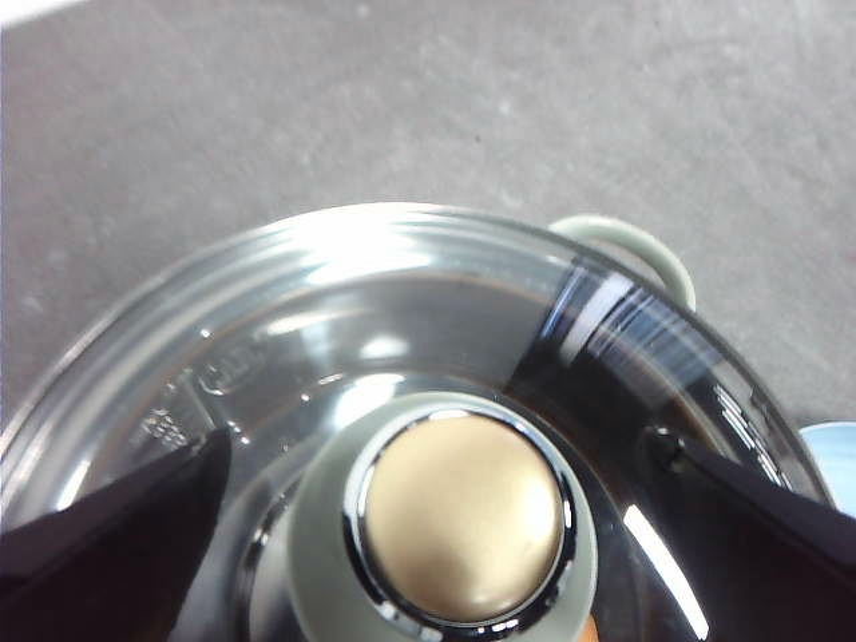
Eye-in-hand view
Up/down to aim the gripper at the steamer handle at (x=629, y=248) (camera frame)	up
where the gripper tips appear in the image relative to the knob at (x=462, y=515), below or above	above
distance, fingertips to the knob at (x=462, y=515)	1.8 cm
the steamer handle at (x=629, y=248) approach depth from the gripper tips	13.3 cm
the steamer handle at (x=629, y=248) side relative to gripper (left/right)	right
